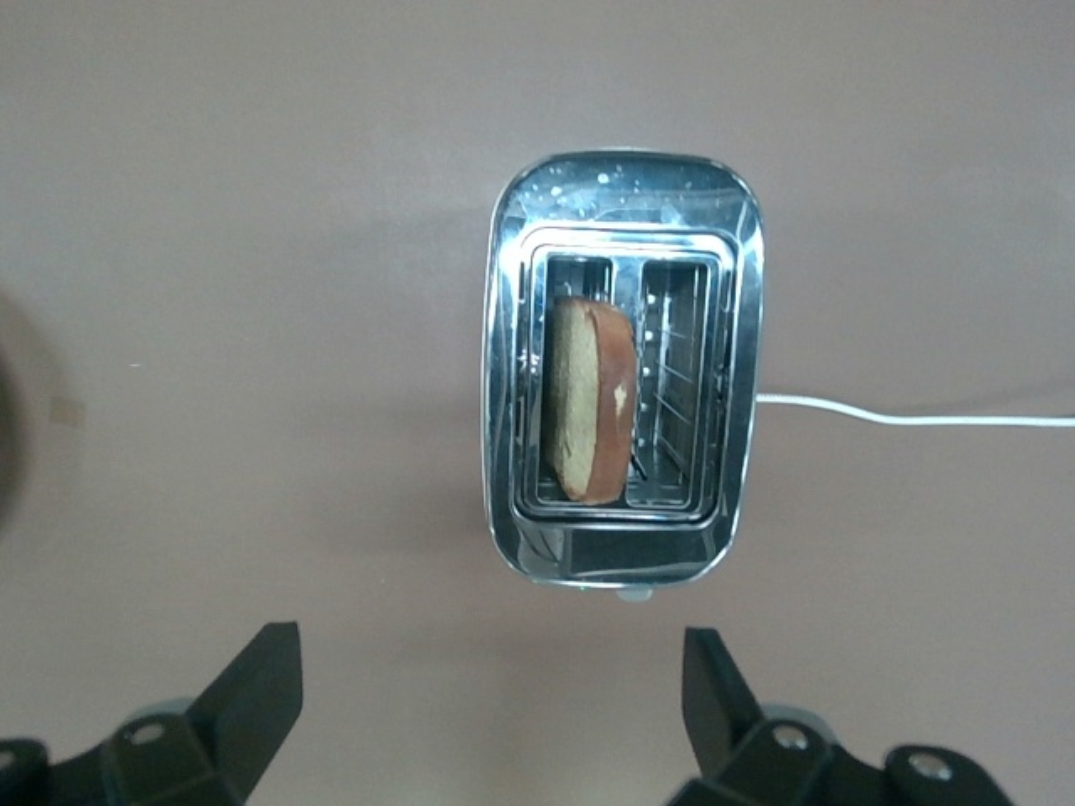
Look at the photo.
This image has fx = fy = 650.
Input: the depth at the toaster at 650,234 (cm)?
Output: 34.6 centimetres
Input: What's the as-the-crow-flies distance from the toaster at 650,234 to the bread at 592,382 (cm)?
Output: 9.1 centimetres
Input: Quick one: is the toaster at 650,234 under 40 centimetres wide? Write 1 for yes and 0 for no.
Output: 1
